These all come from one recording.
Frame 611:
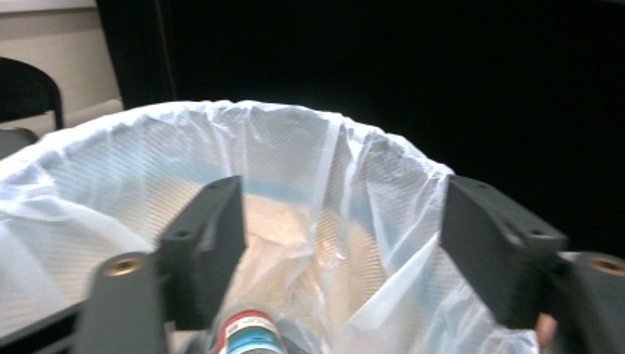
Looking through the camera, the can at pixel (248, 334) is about 26.5 centimetres away.
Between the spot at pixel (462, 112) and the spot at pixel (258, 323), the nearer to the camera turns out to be the spot at pixel (258, 323).
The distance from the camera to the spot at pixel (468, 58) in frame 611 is 94.3 centimetres.
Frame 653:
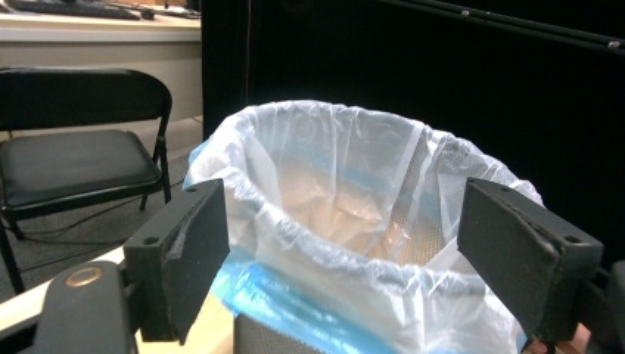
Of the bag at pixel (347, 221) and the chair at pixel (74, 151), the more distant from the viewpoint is the chair.
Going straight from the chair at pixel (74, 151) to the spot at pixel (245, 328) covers 105.4 centimetres.
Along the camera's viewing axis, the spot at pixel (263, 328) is 23.4 centimetres out.
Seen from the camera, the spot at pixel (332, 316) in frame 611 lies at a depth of 29.9 centimetres.
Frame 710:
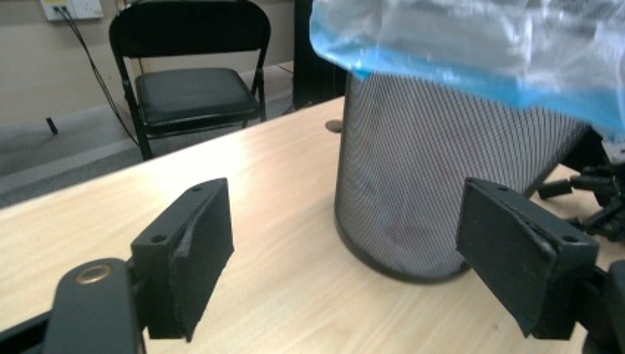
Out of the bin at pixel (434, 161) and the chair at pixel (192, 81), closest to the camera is the bin.
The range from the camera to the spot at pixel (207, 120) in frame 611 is 22.5 centimetres.
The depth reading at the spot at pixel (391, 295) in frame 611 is 20.7 centimetres.
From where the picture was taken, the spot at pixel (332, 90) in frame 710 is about 175.6 centimetres away.
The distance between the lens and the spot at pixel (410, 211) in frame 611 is 21.3 centimetres.
